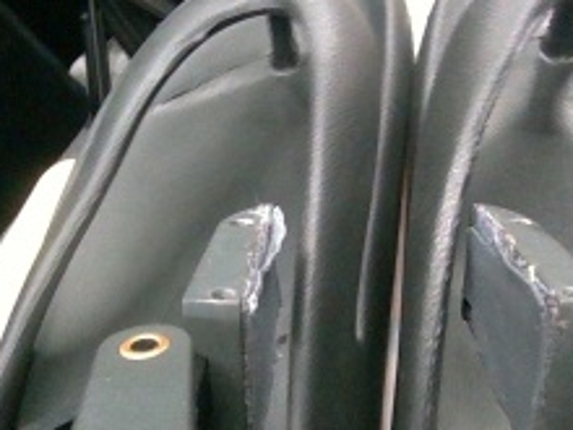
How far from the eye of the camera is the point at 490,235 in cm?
9.0

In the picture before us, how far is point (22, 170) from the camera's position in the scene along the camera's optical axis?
1.087 meters

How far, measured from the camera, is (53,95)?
1101 mm

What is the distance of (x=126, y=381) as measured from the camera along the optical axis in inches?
2.53

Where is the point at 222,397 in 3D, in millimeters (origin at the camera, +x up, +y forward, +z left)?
(-24, 76, 8)

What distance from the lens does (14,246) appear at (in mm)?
464

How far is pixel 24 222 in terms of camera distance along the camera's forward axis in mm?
471

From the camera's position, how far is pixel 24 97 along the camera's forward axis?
3.463 feet

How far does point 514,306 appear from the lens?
80 millimetres

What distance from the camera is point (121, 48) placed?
1.208 meters
